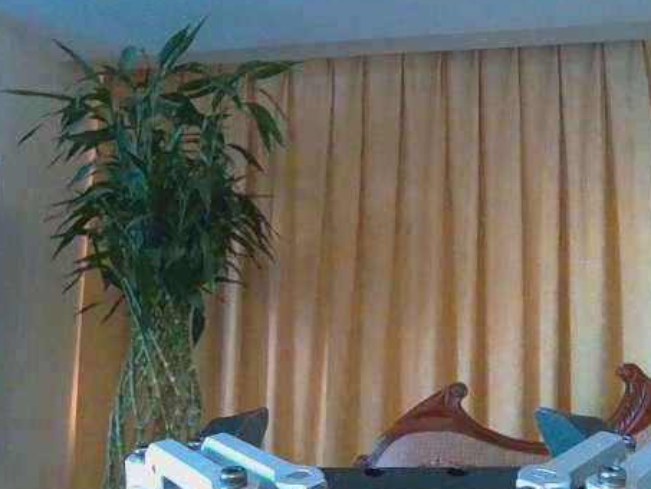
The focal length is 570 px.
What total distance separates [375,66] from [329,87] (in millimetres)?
236

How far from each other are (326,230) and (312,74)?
0.770 metres

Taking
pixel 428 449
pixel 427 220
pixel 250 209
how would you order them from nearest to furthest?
1. pixel 428 449
2. pixel 250 209
3. pixel 427 220

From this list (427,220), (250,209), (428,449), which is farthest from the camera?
(427,220)

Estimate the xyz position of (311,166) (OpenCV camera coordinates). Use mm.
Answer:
(-63, -365, 2712)

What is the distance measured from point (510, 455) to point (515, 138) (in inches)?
54.71

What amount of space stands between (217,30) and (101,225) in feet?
3.191

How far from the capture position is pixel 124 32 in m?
2.482

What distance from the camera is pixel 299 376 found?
257.1 cm

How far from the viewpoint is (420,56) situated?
8.775 feet

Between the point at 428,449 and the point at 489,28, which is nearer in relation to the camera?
the point at 428,449

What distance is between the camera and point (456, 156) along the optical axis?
2.548 metres

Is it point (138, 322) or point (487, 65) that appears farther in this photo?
point (487, 65)

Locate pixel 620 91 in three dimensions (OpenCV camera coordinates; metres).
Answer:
(1.283, -0.669, 2.407)

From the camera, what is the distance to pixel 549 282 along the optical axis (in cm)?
234.4

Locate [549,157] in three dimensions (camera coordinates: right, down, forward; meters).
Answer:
(0.984, -0.383, 2.438)

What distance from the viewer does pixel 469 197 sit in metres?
2.490

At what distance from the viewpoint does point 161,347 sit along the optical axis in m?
1.984

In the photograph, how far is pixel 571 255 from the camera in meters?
2.349

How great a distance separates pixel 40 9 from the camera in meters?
2.334

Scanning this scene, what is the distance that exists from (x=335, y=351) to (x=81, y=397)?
1.252 m

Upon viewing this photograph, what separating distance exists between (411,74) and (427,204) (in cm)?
63.0

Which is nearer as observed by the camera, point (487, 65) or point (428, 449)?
point (428, 449)
